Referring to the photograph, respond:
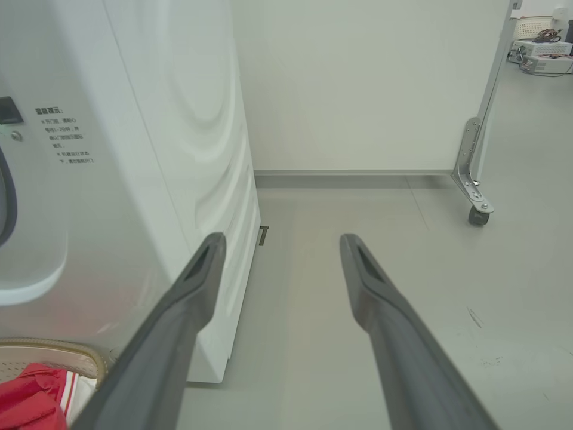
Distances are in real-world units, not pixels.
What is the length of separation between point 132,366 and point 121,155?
227 mm

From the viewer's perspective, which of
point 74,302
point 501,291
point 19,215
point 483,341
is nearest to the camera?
point 19,215

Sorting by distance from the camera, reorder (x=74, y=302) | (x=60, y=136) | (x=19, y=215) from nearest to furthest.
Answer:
(x=60, y=136)
(x=19, y=215)
(x=74, y=302)

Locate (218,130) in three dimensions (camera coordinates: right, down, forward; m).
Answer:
(-0.119, -0.145, 0.505)

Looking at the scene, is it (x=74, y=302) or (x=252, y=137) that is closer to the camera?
(x=74, y=302)

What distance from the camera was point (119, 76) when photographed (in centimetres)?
24.0

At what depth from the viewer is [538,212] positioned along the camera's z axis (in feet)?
2.84

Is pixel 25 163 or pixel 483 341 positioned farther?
pixel 483 341

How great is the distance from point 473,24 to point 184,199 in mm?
800

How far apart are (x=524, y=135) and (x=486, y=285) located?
1.04 meters

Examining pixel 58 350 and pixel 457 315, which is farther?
pixel 457 315

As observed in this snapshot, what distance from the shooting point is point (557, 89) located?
189.8cm

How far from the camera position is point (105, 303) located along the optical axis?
0.35 m

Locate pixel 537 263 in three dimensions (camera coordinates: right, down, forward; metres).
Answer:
(0.606, 0.117, 0.708)

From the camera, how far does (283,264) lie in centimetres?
75.2

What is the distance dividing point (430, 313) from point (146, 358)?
0.67m

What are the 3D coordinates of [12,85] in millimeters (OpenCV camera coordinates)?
(-203, -97, 204)

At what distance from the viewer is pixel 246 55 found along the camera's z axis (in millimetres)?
785

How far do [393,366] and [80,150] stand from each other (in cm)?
27.0

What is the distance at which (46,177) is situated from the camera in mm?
269

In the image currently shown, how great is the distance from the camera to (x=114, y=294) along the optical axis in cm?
33.9

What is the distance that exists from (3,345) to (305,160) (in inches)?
32.74

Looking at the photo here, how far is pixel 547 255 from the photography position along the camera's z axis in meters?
0.72
